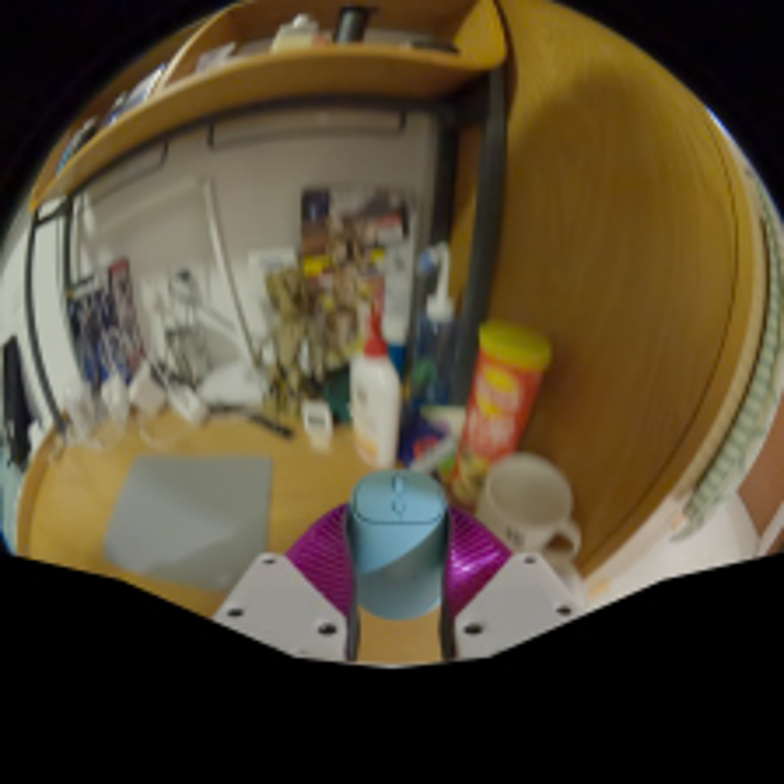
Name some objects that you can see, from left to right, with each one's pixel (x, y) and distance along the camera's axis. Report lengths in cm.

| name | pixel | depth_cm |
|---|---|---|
| small white device | [148, 397] | 43.5 |
| small white device | [183, 400] | 44.3 |
| gray mouse pad | [201, 523] | 29.5 |
| small white device | [316, 414] | 44.6 |
| white bottle | [376, 390] | 34.2 |
| white bottle | [397, 299] | 52.8 |
| clear pump bottle | [432, 372] | 47.5 |
| red chip canister | [512, 362] | 24.4 |
| white mug | [526, 502] | 30.2 |

